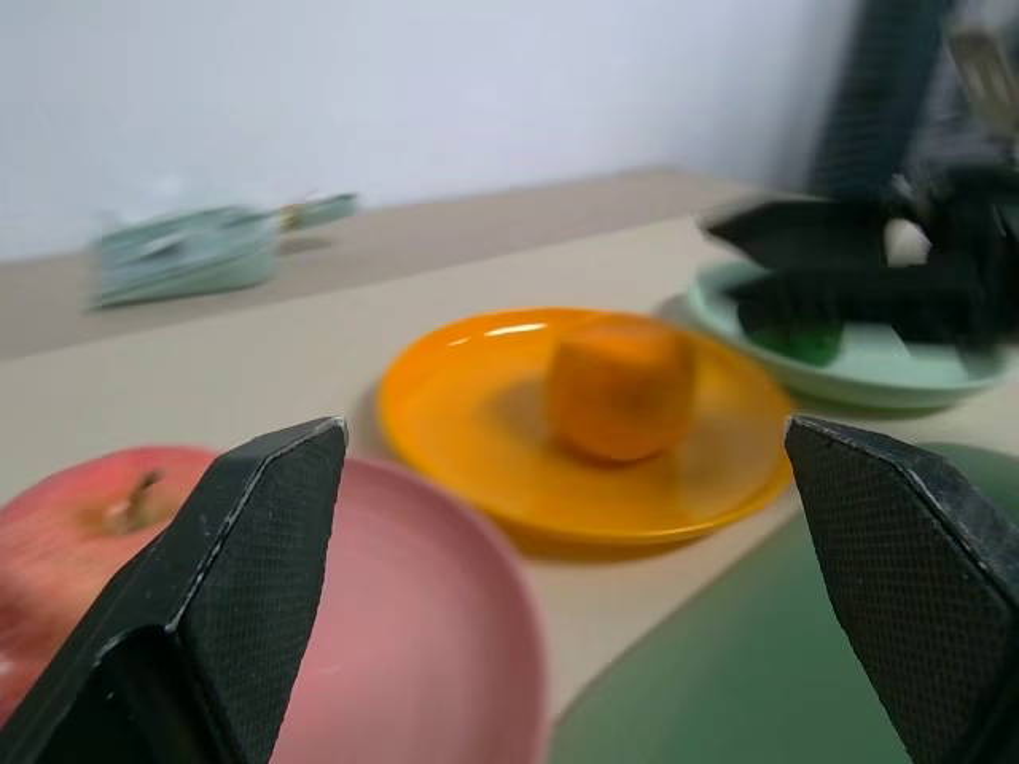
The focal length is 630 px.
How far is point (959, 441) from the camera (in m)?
0.325
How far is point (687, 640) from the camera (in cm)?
20.4
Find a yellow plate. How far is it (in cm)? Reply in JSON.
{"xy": [478, 428], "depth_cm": 30.3}
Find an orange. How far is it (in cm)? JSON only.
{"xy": [620, 389], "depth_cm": 26.2}
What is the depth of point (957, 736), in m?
0.063
